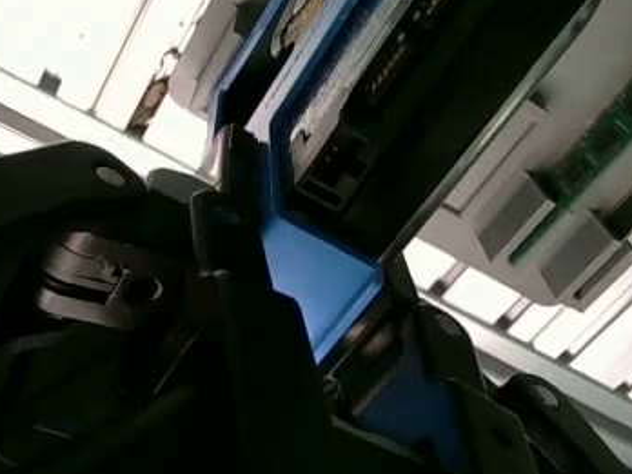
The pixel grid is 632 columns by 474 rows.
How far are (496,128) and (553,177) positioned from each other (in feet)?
0.63

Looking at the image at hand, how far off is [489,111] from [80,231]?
0.07 metres

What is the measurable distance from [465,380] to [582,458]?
0.02 metres

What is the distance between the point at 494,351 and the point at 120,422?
0.32 meters

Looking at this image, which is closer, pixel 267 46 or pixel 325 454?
pixel 325 454

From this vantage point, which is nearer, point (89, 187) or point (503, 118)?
point (89, 187)

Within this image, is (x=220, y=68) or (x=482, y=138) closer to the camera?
(x=482, y=138)

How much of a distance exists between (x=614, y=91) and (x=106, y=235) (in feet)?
0.82

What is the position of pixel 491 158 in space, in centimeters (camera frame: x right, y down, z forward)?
(7.0, -3.1, 29.9)

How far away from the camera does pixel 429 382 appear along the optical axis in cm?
11.2

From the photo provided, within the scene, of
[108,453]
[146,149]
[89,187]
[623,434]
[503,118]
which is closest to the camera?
[108,453]

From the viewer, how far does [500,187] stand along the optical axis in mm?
309

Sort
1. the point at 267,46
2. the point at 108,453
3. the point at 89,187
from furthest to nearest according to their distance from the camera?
1. the point at 267,46
2. the point at 89,187
3. the point at 108,453

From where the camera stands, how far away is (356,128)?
0.13 meters

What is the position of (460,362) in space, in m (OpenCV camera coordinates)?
(0.023, 0.021, 0.121)

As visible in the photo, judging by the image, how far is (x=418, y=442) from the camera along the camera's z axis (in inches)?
4.12

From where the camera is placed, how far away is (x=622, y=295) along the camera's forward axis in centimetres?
35.8

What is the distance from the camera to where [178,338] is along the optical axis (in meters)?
0.10

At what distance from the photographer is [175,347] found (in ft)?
0.33

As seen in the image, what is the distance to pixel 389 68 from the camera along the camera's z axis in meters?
0.13

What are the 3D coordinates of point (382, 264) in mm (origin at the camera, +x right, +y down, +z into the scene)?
(12, 5, 138)

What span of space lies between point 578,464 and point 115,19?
23.5 cm

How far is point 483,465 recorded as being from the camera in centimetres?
9.1
